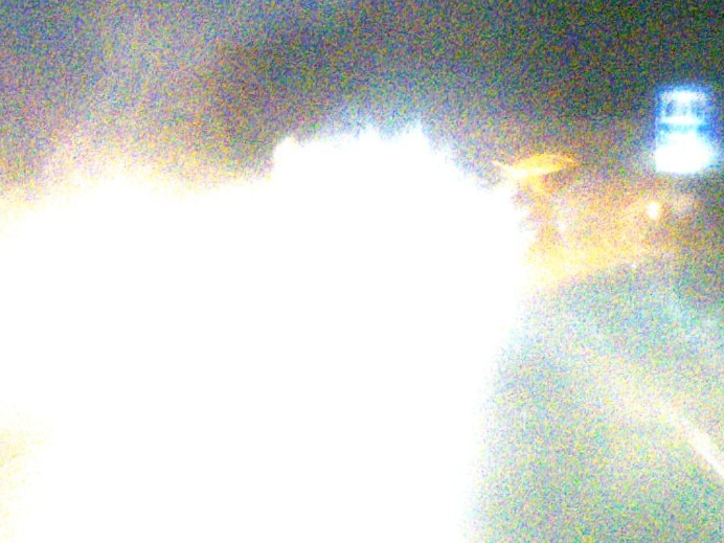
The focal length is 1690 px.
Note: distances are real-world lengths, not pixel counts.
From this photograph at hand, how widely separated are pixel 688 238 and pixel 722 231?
51cm

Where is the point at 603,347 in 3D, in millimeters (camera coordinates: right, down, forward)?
(3673, 1107, 25567)

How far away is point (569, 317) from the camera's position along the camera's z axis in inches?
1010

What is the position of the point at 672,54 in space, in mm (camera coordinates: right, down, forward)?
(4696, -3132, 25318)

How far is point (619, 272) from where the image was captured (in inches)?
1008

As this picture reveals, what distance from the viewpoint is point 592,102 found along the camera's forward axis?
2560cm

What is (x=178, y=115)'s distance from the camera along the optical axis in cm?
7235

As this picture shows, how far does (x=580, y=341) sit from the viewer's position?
83.8 ft

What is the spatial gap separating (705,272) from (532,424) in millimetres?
12097

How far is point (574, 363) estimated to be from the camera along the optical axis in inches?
812

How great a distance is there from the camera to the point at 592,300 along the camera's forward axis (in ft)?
84.1

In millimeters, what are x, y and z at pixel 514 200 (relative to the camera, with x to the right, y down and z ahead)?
(2338, -1039, 25797)

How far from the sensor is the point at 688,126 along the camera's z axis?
83.1 feet

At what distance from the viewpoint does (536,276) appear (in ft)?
84.5
